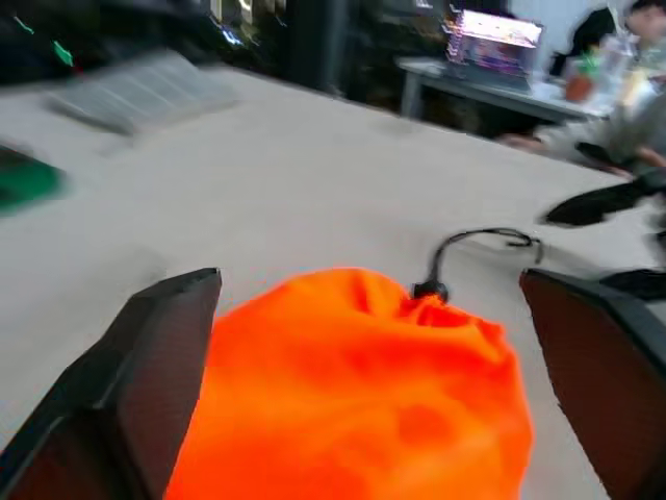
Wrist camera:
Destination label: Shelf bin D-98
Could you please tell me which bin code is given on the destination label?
The bin code on the label is D-98.

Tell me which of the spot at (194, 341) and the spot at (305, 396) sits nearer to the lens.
the spot at (194, 341)

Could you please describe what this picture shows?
A bright drawstring pouch sits between the two jaws of a gripper above a pale table, with a lit laptop and a person blurred in the background.

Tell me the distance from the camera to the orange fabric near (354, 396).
159 mm

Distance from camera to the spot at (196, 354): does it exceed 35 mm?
yes

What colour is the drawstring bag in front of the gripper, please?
Bright orange

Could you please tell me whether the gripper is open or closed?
The gripper is open.

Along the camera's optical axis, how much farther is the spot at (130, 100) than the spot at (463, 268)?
160 mm

